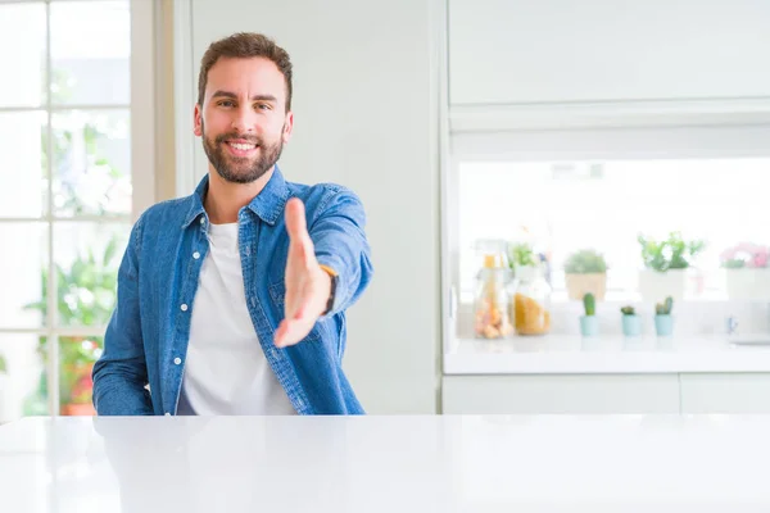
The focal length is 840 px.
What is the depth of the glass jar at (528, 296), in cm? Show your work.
Opposite edges: (530, 265), (529, 335)
True size ≈ 23.0 cm
Size in the image = sqrt((530 - 529)^2 + (335 - 265)^2) = 70 px
Distance from the camera = focal length * true size / size in the image = 840 * 23.0 / 70 = 276.0 cm
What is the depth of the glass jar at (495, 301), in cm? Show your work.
Opposite edges: (492, 253), (492, 338)
True size ≈ 27.0 cm
Size in the image = 338 - 253 = 85 px
Distance from the camera = focal length * true size / size in the image = 840 * 27.0 / 85 = 266.8 cm
